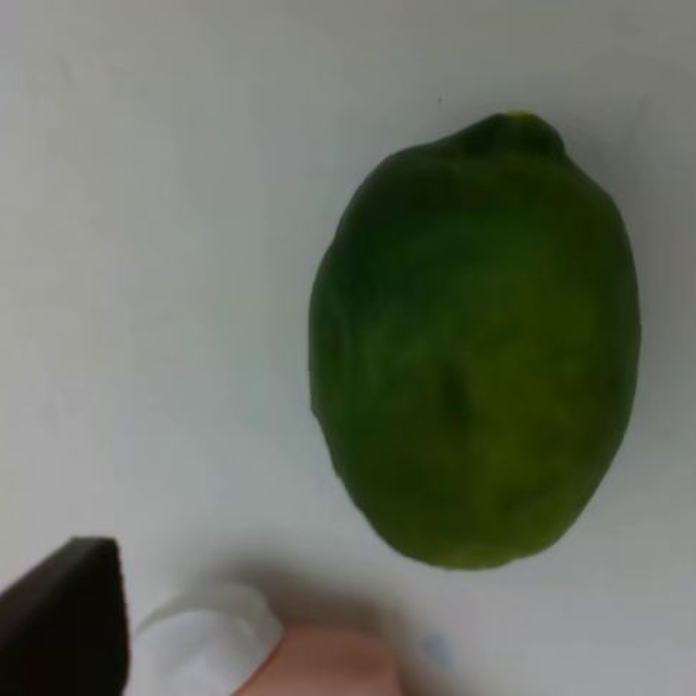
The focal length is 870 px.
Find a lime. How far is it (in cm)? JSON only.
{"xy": [479, 340], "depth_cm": 16.0}
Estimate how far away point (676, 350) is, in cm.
22.0
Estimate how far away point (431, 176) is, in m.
0.171
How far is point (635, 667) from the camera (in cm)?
23.4
